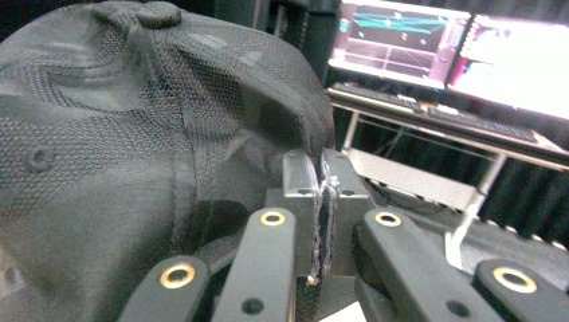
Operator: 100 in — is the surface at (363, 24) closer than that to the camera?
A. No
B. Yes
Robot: B.
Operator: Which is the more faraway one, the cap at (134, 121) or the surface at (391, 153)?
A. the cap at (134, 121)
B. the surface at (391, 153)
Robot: B.
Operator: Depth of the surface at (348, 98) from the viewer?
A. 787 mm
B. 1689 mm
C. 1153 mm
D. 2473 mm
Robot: C.
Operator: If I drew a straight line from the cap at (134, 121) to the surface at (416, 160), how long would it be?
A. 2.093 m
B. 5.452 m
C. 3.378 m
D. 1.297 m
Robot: A.
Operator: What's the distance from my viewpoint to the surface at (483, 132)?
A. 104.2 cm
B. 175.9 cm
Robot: A.
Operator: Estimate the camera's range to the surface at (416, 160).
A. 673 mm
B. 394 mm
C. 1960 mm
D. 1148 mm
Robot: C.
